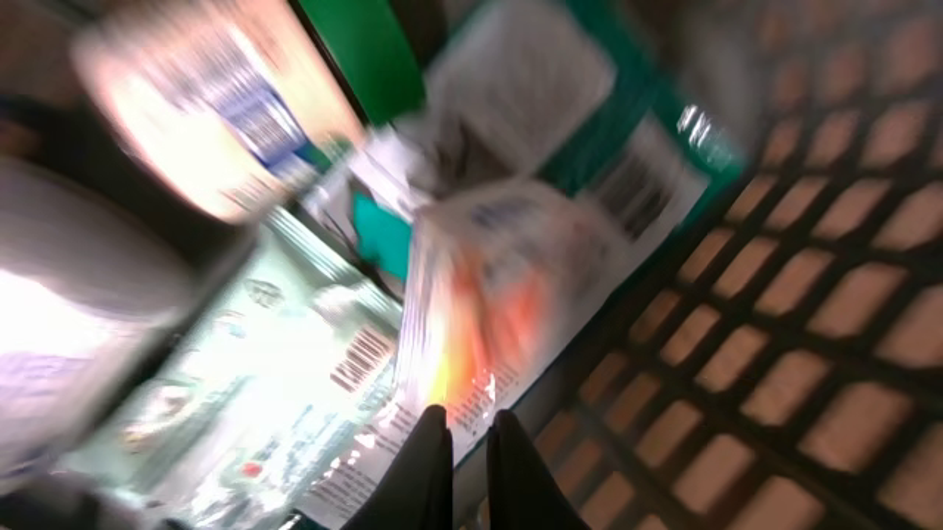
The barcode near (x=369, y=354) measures 15 millimetres across.
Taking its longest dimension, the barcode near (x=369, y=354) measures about 26 millimetres.
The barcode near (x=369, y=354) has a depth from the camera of 192 millimetres.
